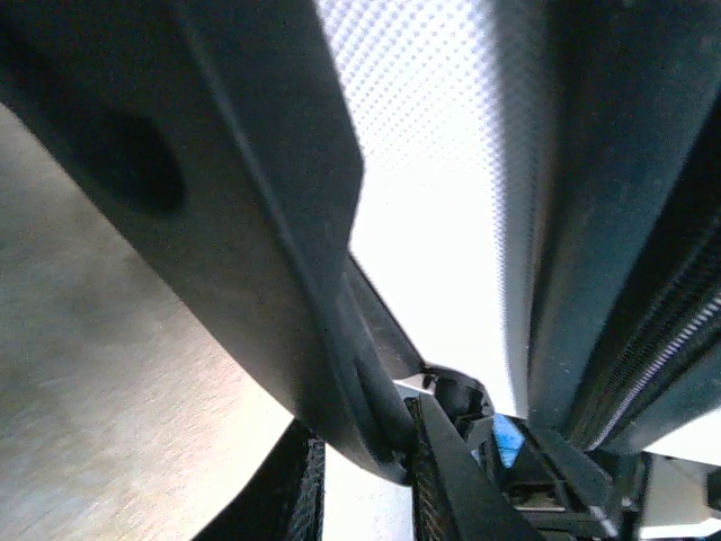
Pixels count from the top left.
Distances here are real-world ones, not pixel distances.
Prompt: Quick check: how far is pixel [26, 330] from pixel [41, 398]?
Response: 1.3 cm

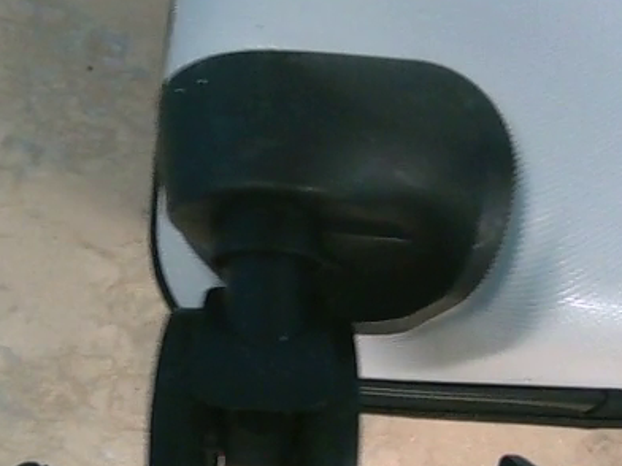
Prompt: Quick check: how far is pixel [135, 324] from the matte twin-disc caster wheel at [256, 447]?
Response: 21.6 cm

